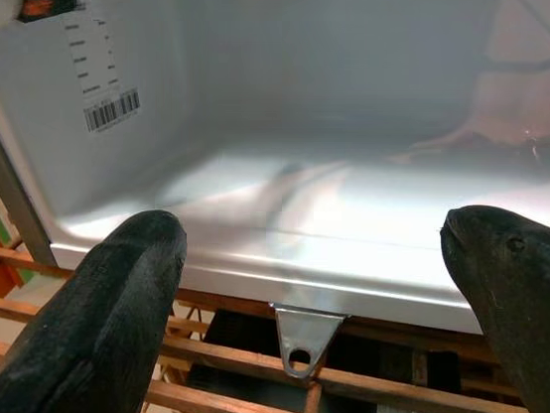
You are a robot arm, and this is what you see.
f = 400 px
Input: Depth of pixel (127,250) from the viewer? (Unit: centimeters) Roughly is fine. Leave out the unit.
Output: 7
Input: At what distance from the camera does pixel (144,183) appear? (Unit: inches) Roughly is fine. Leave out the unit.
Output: 13
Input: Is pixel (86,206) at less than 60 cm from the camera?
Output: Yes
